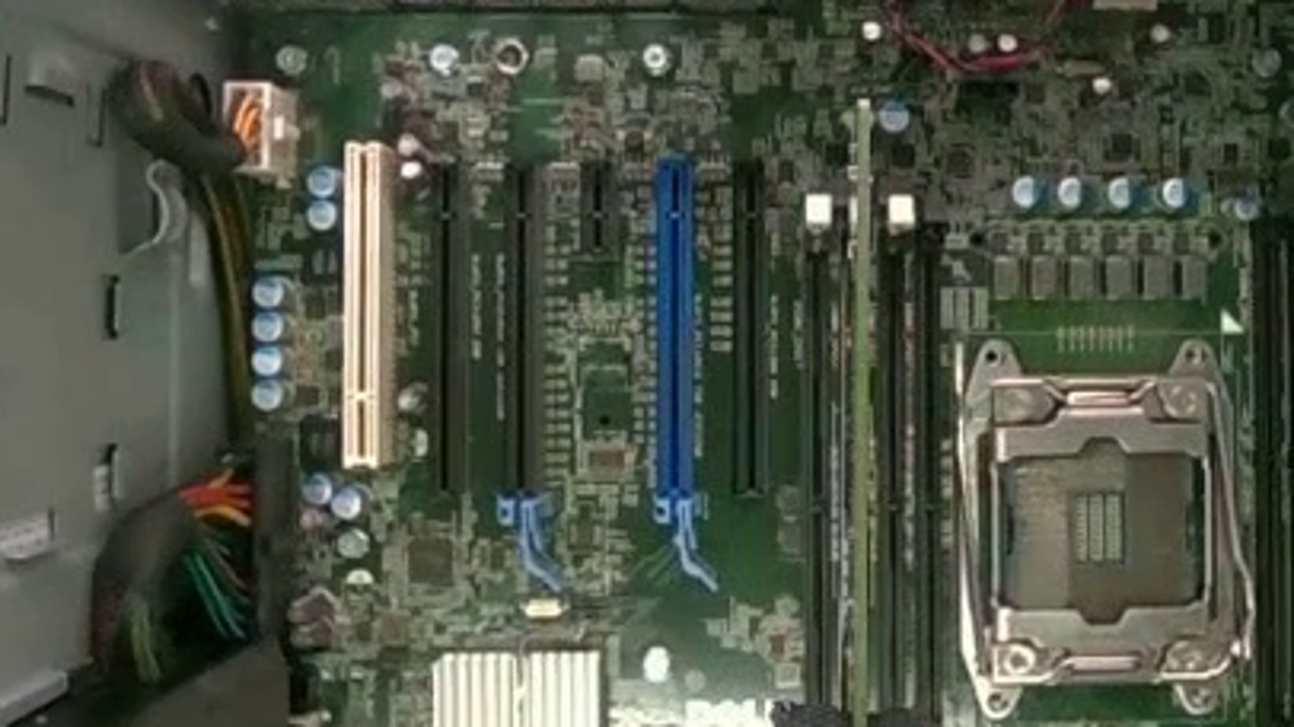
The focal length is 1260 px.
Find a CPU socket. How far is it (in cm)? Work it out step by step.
Position in the image: (1104, 575)
Endpoints: (1086, 376), (1112, 684)
Size in the image = √((1112 - 1086)² + (684 - 376)²) = 309 px
Actual size ≈ 8.4 cm
Distance from the camera = focal length · actual size / size in the image = 1260 · 8.4 / 309 = 34.3 cm
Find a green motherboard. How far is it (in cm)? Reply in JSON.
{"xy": [715, 256], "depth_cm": 34.7}
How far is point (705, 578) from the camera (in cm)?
34.1
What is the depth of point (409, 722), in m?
0.340
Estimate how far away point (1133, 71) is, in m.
0.352
